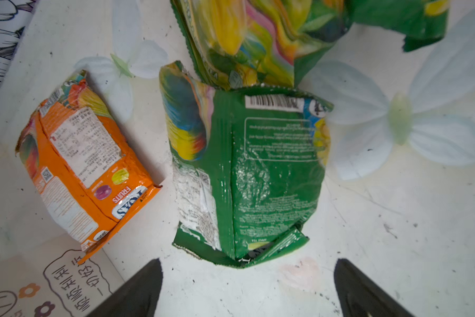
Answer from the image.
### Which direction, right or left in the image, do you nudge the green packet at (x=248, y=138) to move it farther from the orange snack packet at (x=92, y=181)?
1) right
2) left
1

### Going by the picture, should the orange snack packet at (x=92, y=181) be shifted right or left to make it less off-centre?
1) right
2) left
1

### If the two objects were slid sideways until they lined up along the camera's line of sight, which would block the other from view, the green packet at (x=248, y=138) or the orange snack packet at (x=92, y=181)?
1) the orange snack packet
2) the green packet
2

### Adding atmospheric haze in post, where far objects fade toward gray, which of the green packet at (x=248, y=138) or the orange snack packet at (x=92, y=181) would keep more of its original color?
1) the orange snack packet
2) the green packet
2

